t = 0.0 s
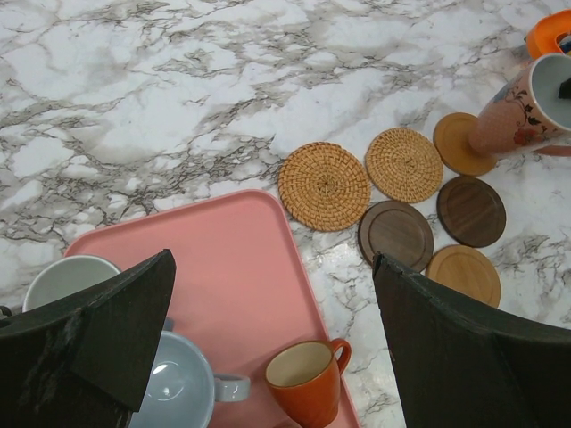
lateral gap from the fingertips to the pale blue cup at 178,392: left: 8 cm
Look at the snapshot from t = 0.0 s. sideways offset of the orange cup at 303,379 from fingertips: right: 2 cm
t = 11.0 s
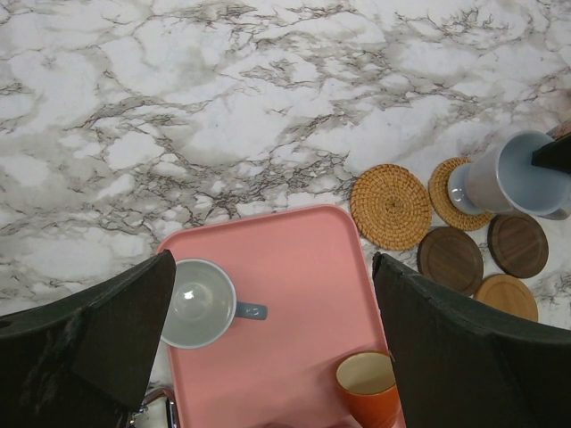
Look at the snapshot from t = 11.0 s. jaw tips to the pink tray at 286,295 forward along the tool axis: 10 cm
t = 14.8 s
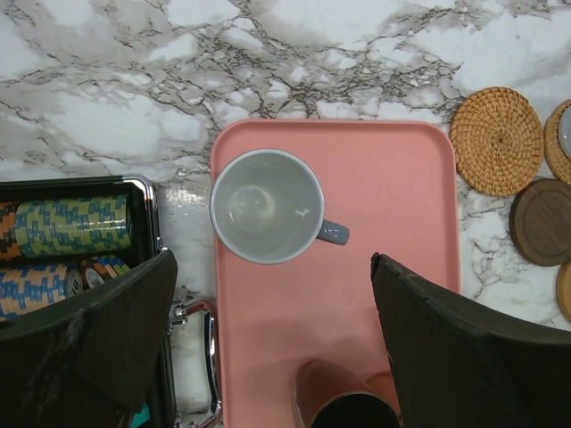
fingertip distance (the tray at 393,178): 21 cm
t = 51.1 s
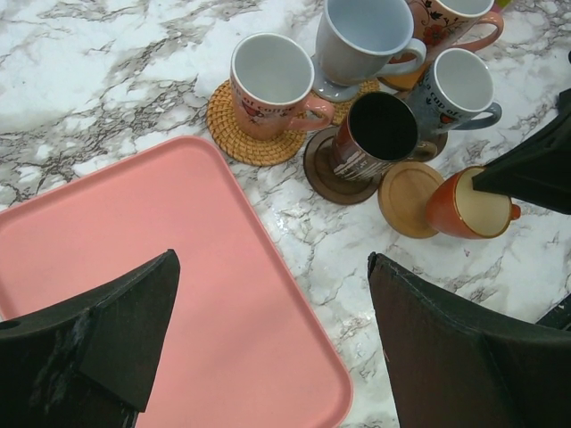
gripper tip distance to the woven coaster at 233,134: 24 cm
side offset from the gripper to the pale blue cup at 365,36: right: 9 cm
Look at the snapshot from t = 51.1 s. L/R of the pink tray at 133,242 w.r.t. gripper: left
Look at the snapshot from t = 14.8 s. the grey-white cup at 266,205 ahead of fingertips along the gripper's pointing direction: 11 cm
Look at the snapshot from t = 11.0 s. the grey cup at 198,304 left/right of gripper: left
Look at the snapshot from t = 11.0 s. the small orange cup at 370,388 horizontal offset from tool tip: right: 8 cm
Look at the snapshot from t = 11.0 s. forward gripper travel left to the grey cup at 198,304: 6 cm
